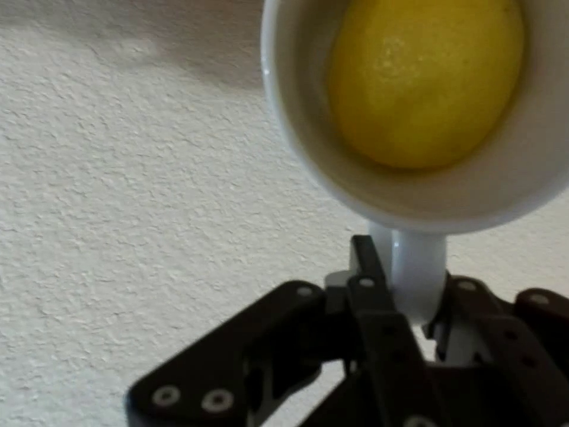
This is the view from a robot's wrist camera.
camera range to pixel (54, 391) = 30.8 cm.
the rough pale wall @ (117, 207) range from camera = 34.6 cm.
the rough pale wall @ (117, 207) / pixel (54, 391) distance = 13.4 cm.
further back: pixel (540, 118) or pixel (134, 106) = Pixel (134, 106).
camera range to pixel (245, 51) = 41.5 cm.
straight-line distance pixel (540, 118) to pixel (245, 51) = 34.0 cm.
